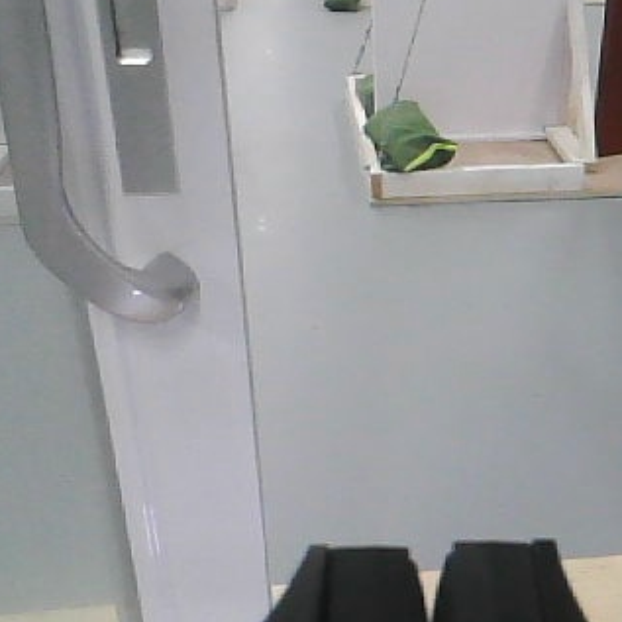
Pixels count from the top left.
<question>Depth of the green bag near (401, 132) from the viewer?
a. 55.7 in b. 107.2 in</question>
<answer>b. 107.2 in</answer>
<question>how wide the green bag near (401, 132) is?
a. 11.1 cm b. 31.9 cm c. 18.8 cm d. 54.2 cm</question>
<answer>c. 18.8 cm</answer>
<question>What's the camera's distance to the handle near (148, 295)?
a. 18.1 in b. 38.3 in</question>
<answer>a. 18.1 in</answer>
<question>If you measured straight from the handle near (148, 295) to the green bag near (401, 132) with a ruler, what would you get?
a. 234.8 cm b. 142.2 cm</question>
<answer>a. 234.8 cm</answer>
